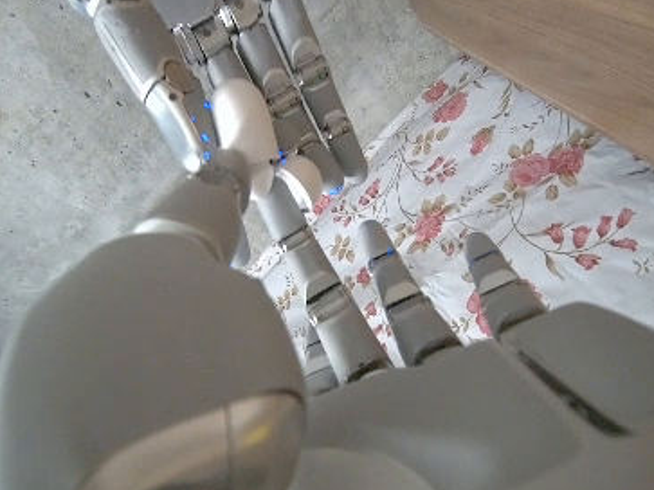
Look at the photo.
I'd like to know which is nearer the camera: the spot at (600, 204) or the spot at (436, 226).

the spot at (600, 204)

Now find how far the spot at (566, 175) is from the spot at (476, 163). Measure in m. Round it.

approx. 0.14 m

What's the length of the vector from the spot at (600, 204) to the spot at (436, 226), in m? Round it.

approx. 0.22 m

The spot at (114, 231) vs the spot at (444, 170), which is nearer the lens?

the spot at (444, 170)

